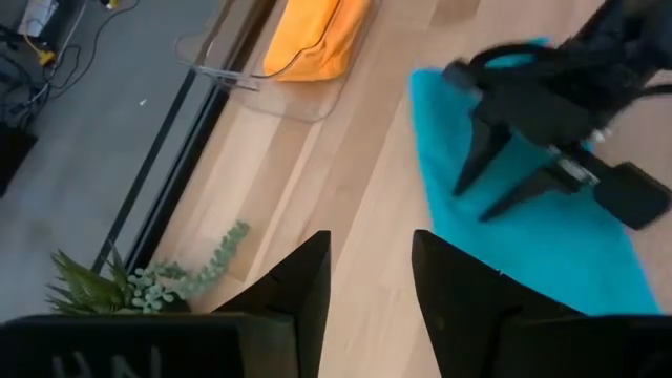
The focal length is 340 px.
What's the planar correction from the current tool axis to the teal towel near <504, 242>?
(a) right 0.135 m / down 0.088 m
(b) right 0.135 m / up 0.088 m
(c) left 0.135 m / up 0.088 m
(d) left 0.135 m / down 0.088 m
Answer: (a)
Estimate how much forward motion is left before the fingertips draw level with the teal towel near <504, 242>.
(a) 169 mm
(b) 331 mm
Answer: (a)
